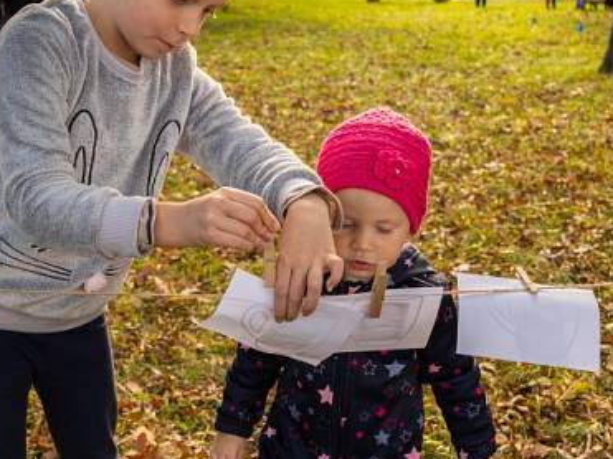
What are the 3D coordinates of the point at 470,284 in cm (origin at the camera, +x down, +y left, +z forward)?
(14, -41, 222)

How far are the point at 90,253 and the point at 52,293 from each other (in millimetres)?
131

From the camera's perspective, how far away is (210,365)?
4509mm

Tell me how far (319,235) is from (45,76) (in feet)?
2.17

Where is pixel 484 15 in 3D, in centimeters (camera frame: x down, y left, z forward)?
(-674, -554, 2810)

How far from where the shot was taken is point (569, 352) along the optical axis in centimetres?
215

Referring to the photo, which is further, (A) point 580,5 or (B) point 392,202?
(A) point 580,5

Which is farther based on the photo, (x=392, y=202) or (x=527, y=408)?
(x=527, y=408)

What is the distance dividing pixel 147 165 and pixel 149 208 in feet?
1.92

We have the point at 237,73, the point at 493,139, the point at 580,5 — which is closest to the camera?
the point at 493,139

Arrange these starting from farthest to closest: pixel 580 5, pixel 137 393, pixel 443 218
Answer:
pixel 580 5 → pixel 443 218 → pixel 137 393

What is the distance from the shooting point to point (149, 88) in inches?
79.0

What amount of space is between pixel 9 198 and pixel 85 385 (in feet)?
2.38

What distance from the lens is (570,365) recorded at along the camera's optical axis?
2166mm

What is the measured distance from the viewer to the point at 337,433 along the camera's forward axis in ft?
7.35

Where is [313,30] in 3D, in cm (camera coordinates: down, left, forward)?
(-504, -11, 2192)

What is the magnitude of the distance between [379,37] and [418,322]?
61.2 ft

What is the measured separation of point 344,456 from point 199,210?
1030mm

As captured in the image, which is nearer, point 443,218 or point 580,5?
point 443,218

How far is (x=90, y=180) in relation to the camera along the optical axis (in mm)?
1945

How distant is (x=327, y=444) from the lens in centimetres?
225

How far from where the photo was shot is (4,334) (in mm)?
2027

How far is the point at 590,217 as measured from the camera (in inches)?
271
